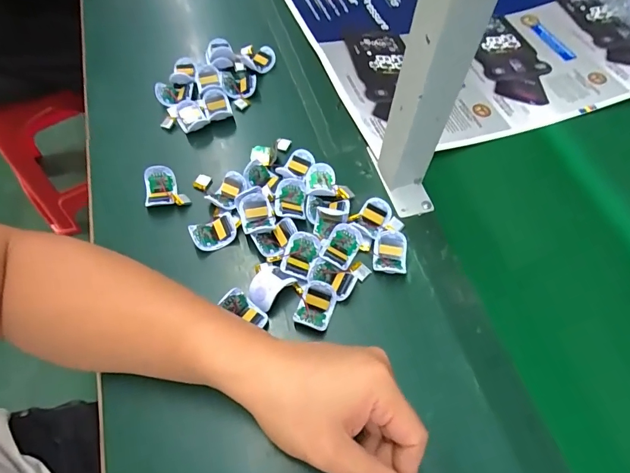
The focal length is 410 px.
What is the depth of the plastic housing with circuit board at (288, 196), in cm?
41.4
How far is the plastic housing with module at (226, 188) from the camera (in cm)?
42.1
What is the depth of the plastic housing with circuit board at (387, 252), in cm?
39.1
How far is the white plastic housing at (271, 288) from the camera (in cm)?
36.7
